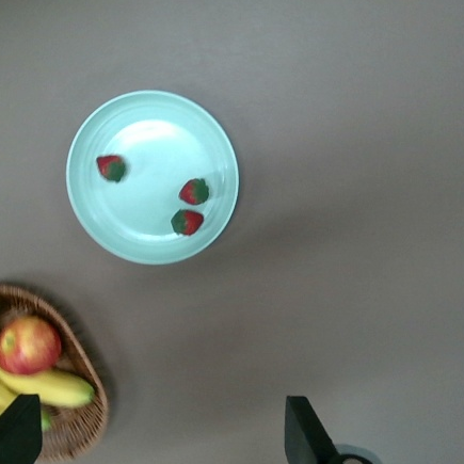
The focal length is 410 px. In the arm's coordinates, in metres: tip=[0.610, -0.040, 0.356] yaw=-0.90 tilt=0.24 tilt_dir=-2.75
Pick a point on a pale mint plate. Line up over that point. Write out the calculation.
Pale mint plate: at (170, 142)
Going straight down, the gripper lands at: (202, 207)
Error right in the image ~ -0.037 m
Error up in the image ~ 0.078 m
Image right, in the arm's axes = (cos(yaw), sin(yaw)) = (cos(-0.90), sin(-0.90)) = (0.622, -0.783)
Image up, in the arm's axes = (-sin(yaw), cos(yaw)) = (0.783, 0.622)
Move = error right * image right + error up * image up = -0.037 * (0.622, -0.783) + 0.078 * (0.783, 0.622) = (0.038, 0.077) m
New position = tip + move = (0.610, -0.040) + (0.038, 0.077) = (0.648, 0.037) m
Distance to move = sqrt(0.038**2 + 0.077**2) = 0.086 m
Lined up before the move (within 0.02 m)? 0.086 >= 0.02, so no
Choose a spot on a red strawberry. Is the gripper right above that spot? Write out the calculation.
Red strawberry: at (186, 221)
Going straight down, the gripper lands at: (202, 207)
Error right in the image ~ -0.017 m
Error up in the image ~ -0.011 m
Image right, in the arm's axes = (cos(yaw), sin(yaw)) = (cos(-0.90), sin(-0.90)) = (0.622, -0.783)
Image up, in the arm's axes = (-sin(yaw), cos(yaw)) = (0.783, 0.622)
Move = error right * image right + error up * image up = -0.017 * (0.622, -0.783) + (-0.011) * (0.783, 0.622) = (-0.019, 0.006) m
New position = tip + move = (0.610, -0.040) + (-0.019, 0.006) = (0.591, -0.034) m
Distance to move = sqrt((-0.019)**2 + 0.006**2) = 0.01992 m
Lined up (within 0.02 m)? 0.01992 < 0.02, so yes
